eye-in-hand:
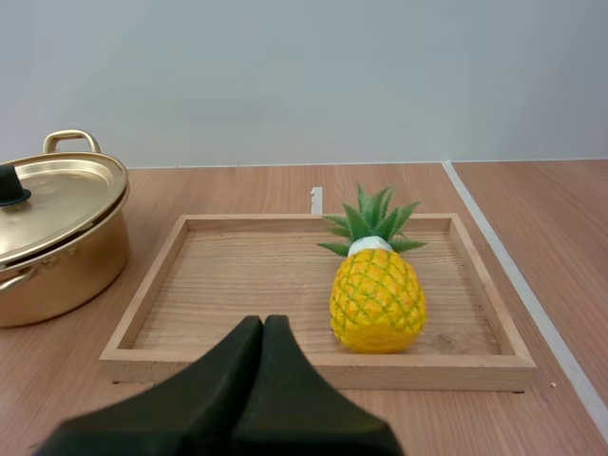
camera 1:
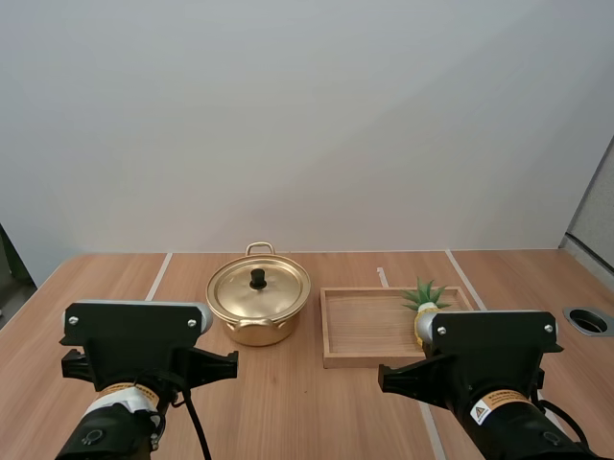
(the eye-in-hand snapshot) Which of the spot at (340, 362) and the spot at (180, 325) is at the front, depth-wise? the spot at (340, 362)
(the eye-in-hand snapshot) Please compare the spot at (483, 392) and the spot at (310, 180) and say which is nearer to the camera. the spot at (483, 392)
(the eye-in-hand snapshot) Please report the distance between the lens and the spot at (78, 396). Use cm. 23.0 cm
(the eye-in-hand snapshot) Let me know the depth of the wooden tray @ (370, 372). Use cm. 21.7 cm
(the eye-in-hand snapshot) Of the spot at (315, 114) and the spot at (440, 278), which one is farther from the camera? the spot at (315, 114)
